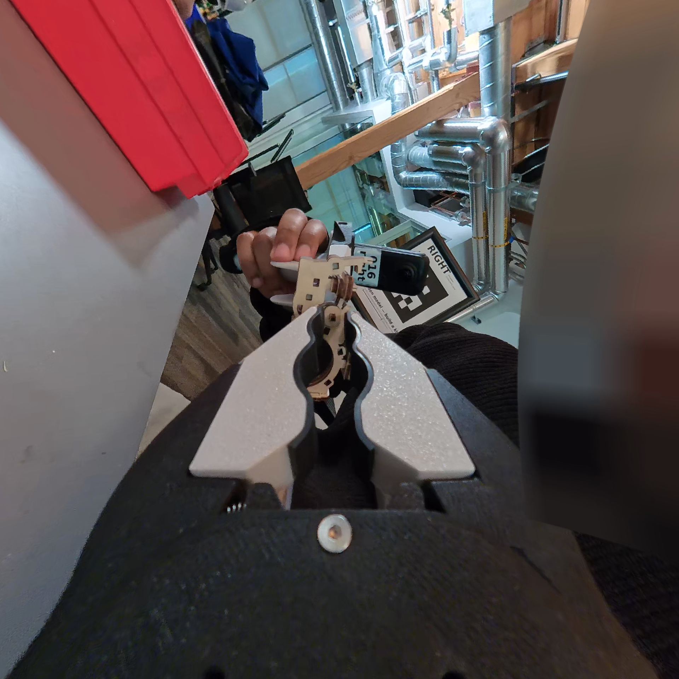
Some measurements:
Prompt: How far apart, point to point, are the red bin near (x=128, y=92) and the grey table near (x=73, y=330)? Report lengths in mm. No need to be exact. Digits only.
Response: 241

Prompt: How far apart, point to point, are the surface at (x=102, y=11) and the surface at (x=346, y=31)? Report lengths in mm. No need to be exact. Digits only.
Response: 5597

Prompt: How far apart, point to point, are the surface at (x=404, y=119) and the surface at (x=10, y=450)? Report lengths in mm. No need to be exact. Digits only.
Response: 3245

